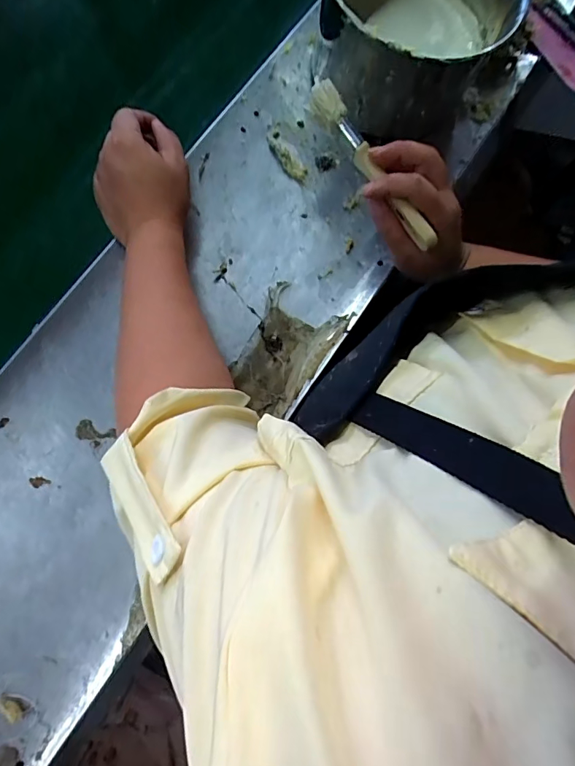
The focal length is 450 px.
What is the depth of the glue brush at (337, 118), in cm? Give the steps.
Edges: (314, 85), (428, 250)
Real size parallel to the image plane ≈ 16.6 cm
Apparent size = √((428 − 314)² + (250 − 85)²) = 201 px
Depth = focal length × real size ÷ apparent size = 450 × 16.6 ÷ 201 = 37.2 cm
